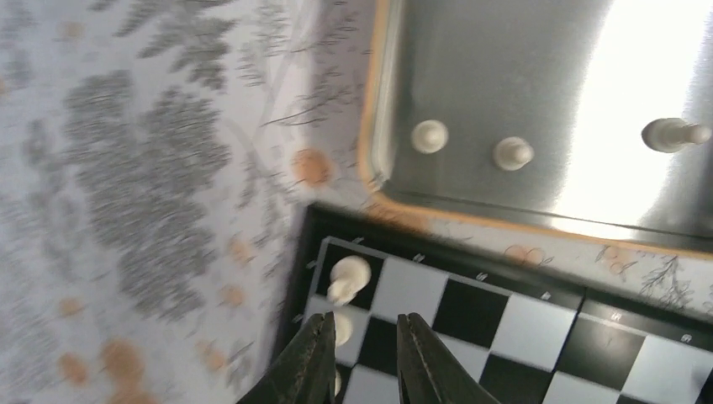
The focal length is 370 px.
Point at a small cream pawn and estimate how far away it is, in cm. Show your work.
Position in the image: (513, 153)
Opposite edges: (496, 164), (526, 143)
Span in pixels = sqrt((526 - 496)**2 + (164 - 143)**2) = 37 px
Actual span ~ 1.7 cm
Distance = focal length * actual span / span in pixels = 370 * 1.7 / 37 = 17.0 cm
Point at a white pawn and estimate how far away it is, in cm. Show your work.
Position in the image: (350, 275)
Opposite edges: (328, 298), (364, 260)
Span in pixels = sqrt((364 - 328)**2 + (298 - 260)**2) = 52 px
Actual span ~ 2.5 cm
Distance = focal length * actual span / span in pixels = 370 * 2.5 / 52 = 17.8 cm
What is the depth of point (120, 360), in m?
0.239
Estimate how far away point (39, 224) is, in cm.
23.2
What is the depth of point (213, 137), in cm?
20.5
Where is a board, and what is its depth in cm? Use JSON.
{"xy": [556, 342], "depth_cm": 17.7}
